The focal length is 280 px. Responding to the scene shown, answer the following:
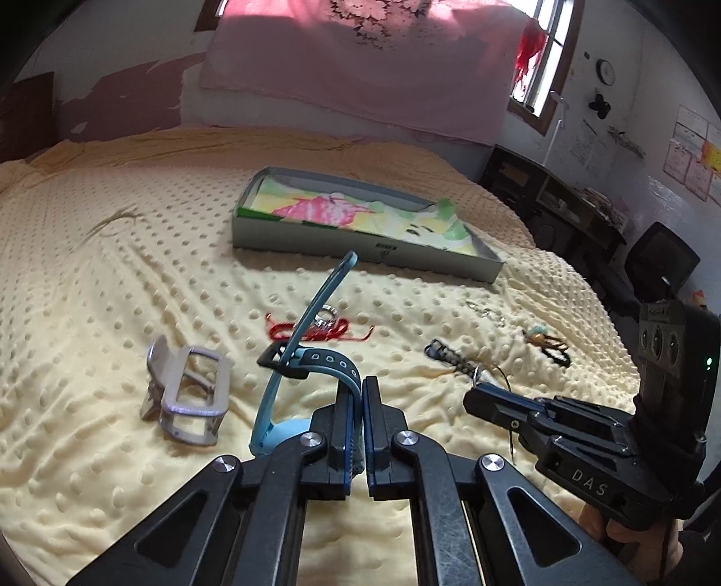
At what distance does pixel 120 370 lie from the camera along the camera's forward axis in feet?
0.426

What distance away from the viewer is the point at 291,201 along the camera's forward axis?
0.392m

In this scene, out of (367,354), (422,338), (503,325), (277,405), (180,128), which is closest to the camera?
(277,405)

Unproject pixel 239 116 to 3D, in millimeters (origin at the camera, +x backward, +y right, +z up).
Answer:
(-843, -476, 808)

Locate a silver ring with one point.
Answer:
[327,313]

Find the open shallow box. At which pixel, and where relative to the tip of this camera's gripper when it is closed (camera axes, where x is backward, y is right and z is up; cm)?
[316,246], offset (-14.6, -4.1, 10.4)

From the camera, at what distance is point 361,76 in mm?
803

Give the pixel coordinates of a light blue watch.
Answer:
[288, 431]

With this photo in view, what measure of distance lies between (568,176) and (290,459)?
2.001m

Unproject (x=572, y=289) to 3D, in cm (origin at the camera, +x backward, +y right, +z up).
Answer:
(-40.0, 40.1, 4.7)

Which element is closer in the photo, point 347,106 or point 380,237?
point 380,237

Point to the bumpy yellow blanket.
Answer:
(113,280)

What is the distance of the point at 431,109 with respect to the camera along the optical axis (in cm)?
92.4

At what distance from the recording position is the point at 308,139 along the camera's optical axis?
90.6 centimetres

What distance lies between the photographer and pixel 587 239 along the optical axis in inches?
50.47

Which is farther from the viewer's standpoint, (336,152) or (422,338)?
(336,152)

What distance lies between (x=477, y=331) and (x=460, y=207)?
51.3 centimetres

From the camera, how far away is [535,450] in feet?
0.342

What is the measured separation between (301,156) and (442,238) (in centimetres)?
63.1

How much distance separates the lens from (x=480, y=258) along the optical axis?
32.3cm

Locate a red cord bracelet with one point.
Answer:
(311, 331)

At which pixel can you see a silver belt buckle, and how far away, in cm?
[189, 392], 15.0 cm

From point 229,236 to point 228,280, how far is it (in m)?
0.074
